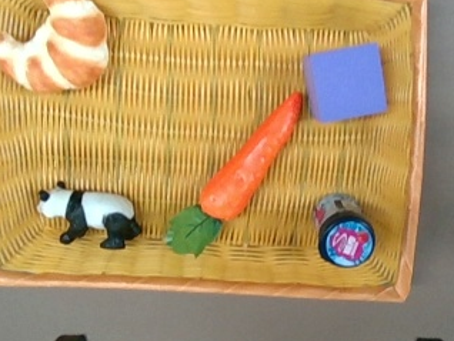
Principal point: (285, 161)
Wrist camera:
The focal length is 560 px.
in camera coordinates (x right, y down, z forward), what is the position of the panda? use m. (-0.185, 0.044, 0.513)
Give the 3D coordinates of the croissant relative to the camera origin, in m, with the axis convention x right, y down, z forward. (-0.188, -0.092, 0.475)
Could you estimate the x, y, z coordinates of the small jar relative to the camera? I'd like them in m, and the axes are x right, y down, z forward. (0.051, 0.061, 0.472)
